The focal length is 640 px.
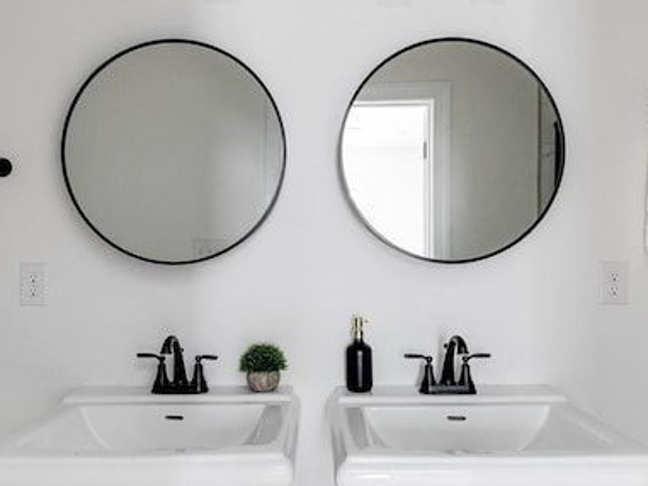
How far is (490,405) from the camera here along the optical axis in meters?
1.57

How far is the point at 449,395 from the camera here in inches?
63.4

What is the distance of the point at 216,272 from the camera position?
1699 millimetres

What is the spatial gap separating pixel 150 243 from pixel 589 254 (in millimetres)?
1157

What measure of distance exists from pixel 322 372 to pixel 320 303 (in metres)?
0.18

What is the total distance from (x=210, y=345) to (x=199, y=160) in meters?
0.49

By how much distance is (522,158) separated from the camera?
5.54 feet

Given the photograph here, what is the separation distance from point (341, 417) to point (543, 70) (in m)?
1.05

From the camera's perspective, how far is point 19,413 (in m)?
1.69

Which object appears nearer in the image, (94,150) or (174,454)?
(174,454)

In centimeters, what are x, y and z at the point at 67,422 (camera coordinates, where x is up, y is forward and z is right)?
(-42, 149, -60)

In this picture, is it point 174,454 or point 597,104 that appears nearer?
point 174,454

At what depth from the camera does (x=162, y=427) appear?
1.57 m

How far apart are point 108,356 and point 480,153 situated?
1.12 meters

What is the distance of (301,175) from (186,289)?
431mm

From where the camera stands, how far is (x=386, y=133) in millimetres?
1685

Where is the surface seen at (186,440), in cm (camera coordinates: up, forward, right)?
(-48, 157, -34)

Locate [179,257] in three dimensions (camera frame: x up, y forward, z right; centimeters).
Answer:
(-4, 168, -38)

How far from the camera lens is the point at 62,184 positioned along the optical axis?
1.70m

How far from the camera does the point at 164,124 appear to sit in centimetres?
168

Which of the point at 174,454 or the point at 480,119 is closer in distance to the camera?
the point at 174,454
